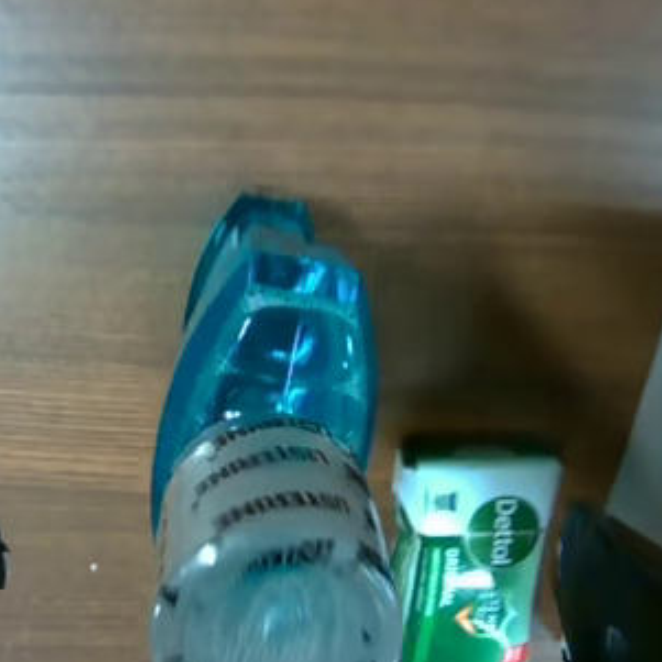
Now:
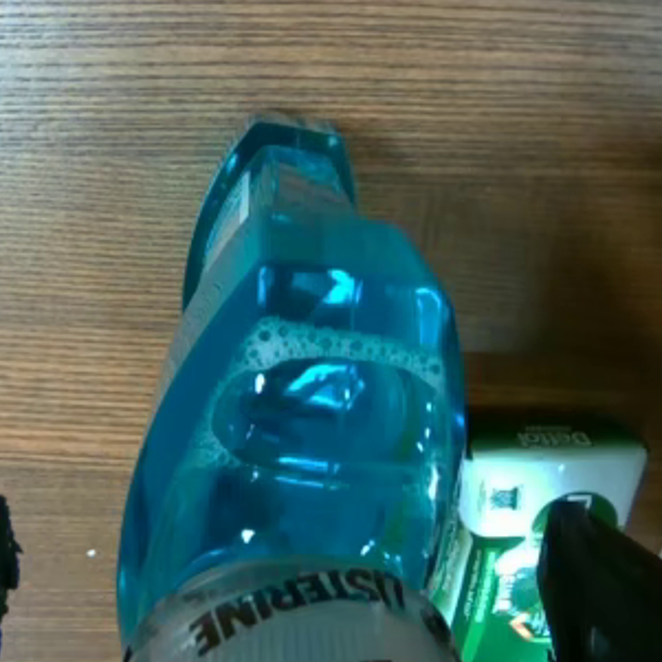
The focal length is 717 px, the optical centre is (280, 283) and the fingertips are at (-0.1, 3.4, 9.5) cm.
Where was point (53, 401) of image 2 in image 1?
[69, 426]
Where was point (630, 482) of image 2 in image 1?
[549, 488]
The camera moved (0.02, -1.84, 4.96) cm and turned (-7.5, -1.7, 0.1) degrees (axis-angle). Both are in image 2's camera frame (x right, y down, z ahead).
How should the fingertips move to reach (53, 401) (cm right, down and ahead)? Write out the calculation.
In image 1: (69, 426)
Lens distortion: small
Without the rotation = (69, 426) rotated by (7.5, 1.7, -0.1) degrees = (96, 330)
Disparity in y = 330 − 401 = -71 px
Pixels from centre = 330 − 283 = 47 px
Depth = (focal length × move down − pixels from centre × move ahead) / disparity = (717 × (-1.84) − 47 × 4.96) / (-71) = (-1319.28 − 233.12) / (-71) = -1552.4 / (-71) = 21.9 cm
Right of the camera = (x − centre x) × depth / focal length = (53 − 280) × 21.9 / 717 = -6.9 cm
Down from the camera = (y − centre y) × depth / focal length = (401 − 283) × 21.9 / 717 = 3.6 cm
From the fingertips = (right, down, depth) − fingertips = (-6.9, 3.6, 21.9) − (-0.1, 3.4, 9.5) = (-6.8, 0.2, 12.4) cm
Is that point where the fingertips would close? no
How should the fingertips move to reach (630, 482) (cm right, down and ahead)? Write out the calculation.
In image 1: (549, 488)
Lens distortion: small
Without the rotation = (549, 488) rotated by (7.5, 1.7, -0.1) degrees = (566, 391)
Disparity in y = 391 − 482 = -91 px
Pixels from centre = 391 − 283 = 108 px
Depth = (focal length × move down − pixels from centre × move ahead) / disparity = (717 × (-1.84) − 108 × 4.96) / (-91) = (-1319.28 − 535.68) / (-91) = -1854.96 / (-91) = 20.4 cm
Right of the camera = (x − centre x) × depth / focal length = (630 − 280) × 20.4 / 717 = 10.0 cm
Down from the camera = (y − centre y) × depth / focal length = (482 − 283) × 20.4 / 717 = 5.7 cm
From the fingertips = (right, down, depth) − fingertips = (10.0, 5.7, 20.4) − (-0.1, 3.4, 9.5) = (10.1, 2.3, 10.9) cm
Is that point where the fingertips would close? no
